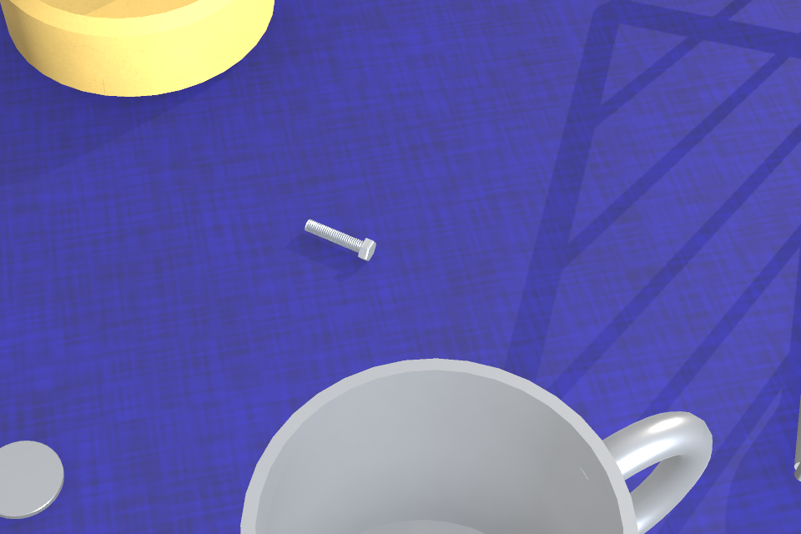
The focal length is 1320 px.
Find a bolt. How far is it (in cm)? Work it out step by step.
Position in the image: (342, 239)
Opposite edges: (308, 220), (373, 252)
Size in the image = sqrt((373 - 308)^2 + (252 - 220)^2) = 72 px
Physical size: about 2.3 cm
Depth = focal length * physical size / size in the image = 1320 * 2.3 / 72 = 42.2 cm
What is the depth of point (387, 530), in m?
0.348
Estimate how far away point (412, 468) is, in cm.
32.6
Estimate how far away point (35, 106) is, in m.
0.439
